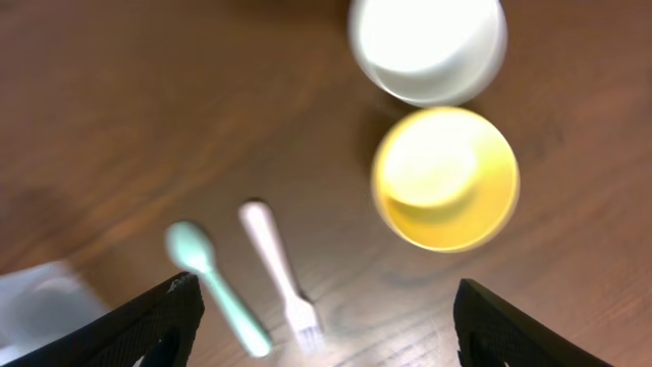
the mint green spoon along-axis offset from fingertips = 7.5 in.
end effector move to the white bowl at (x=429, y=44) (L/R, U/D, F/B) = 3.8 in right, then 2.4 in up, then 10.3 in forward.
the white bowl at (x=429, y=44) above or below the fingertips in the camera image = Above.
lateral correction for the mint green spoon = Left.
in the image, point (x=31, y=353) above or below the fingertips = Below.
